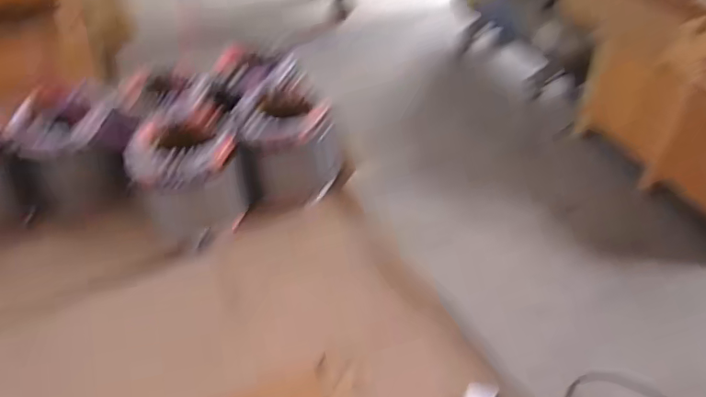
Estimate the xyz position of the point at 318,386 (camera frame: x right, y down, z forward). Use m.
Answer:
(-0.042, 0.227, 0.622)

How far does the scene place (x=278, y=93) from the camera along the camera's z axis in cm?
84.0

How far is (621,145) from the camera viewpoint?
2.360 m

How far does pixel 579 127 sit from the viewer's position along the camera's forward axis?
264.4cm

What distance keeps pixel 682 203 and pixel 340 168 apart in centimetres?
185.6

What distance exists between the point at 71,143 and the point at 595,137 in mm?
2325

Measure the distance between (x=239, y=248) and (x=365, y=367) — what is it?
286mm

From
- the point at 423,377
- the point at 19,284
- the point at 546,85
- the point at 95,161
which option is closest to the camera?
the point at 423,377

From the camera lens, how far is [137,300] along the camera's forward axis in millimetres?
809

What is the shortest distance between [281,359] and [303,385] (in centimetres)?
4.5

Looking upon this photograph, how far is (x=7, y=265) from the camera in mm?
794

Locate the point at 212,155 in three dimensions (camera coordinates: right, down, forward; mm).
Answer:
(-203, -62, 747)

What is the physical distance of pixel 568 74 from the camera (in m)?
2.658

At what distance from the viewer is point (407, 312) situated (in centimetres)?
68.9

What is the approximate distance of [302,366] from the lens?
64.1 centimetres

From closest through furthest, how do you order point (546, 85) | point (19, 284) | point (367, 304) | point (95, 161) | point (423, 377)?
point (423, 377) < point (367, 304) < point (19, 284) < point (95, 161) < point (546, 85)

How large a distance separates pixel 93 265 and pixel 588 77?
8.036 feet

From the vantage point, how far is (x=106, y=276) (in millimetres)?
823

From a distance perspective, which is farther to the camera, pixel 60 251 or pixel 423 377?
pixel 60 251

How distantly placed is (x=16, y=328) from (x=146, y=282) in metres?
0.183

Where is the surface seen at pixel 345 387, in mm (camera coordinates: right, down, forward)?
(-9, 227, 619)

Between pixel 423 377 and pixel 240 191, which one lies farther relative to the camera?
pixel 240 191

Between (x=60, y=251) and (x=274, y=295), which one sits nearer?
(x=274, y=295)
